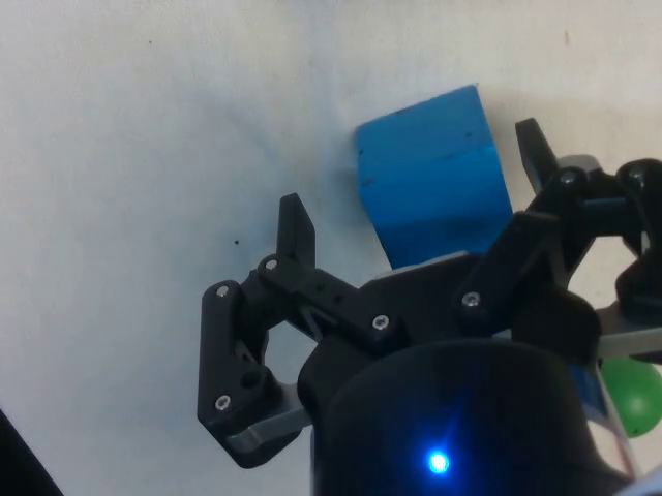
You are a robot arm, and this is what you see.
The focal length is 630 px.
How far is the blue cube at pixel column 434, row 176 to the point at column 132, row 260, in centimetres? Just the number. 16.9
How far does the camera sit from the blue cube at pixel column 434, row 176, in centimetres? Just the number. 21.9
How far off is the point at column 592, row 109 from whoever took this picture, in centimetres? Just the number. 25.7
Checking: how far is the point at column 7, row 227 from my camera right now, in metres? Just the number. 0.307
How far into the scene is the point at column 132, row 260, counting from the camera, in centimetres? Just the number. 31.6
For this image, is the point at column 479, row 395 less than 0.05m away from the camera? No.
